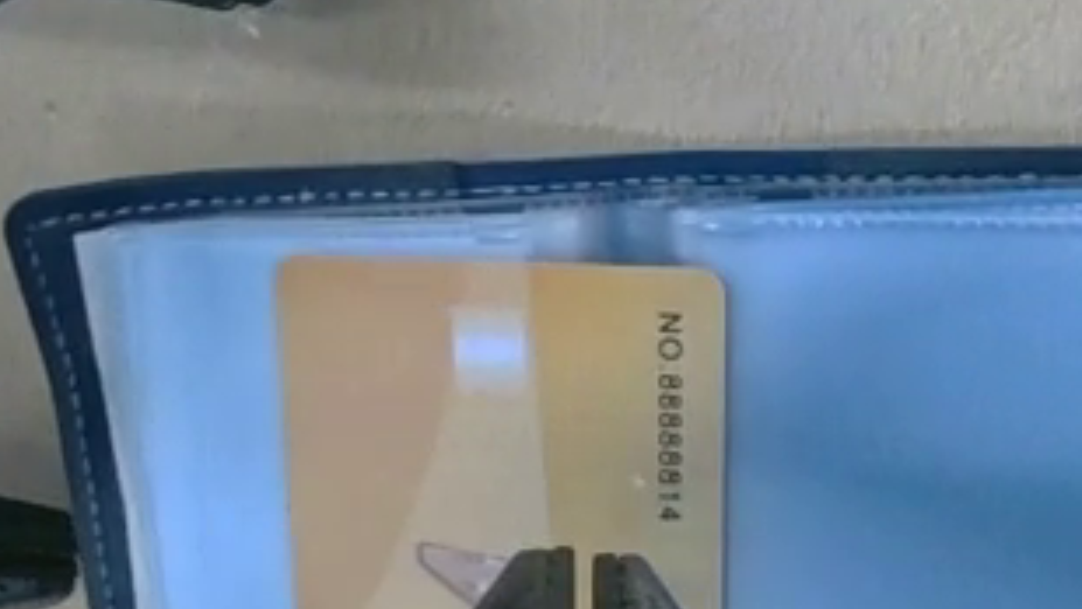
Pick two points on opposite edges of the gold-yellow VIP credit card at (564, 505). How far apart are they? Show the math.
True size ≈ 5.4 cm
Opposite edges: (292, 505), (723, 505)
Apparent size = 723 − 292 = 431 px
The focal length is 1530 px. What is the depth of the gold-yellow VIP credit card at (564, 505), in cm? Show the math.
Depth = focal length × true size / apparent size = 1530 × 5.4 / 431 = 19.2 cm
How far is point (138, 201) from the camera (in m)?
0.189
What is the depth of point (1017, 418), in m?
0.168
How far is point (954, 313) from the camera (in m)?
0.168
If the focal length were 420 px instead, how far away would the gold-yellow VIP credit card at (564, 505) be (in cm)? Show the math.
Depth = focal length × true size / apparent size = 420 × 5.4 / 431 = 5.3 cm
